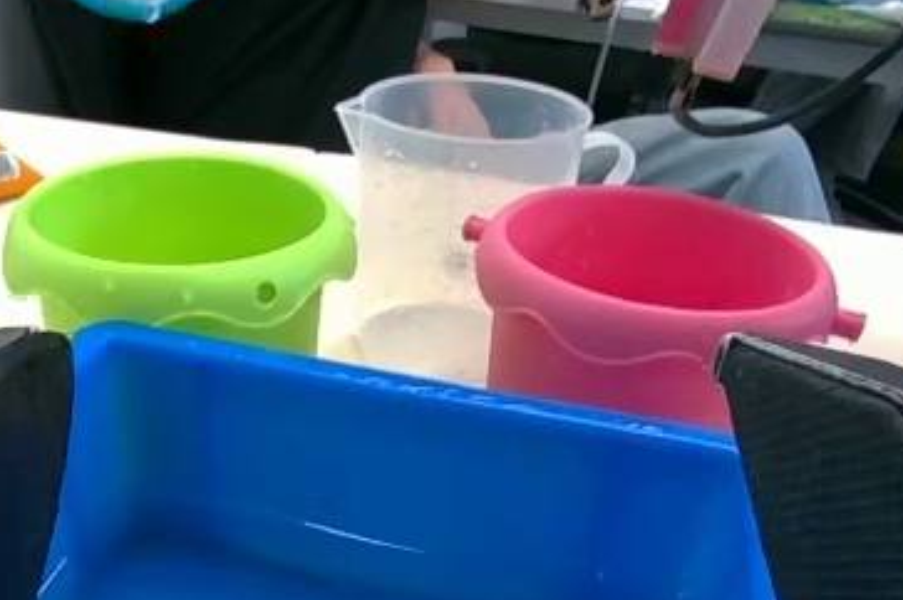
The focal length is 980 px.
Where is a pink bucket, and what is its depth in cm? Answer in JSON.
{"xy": [618, 338], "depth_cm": 27.5}
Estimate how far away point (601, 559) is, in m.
0.256
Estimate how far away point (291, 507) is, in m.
0.281
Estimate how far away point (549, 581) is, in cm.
26.3
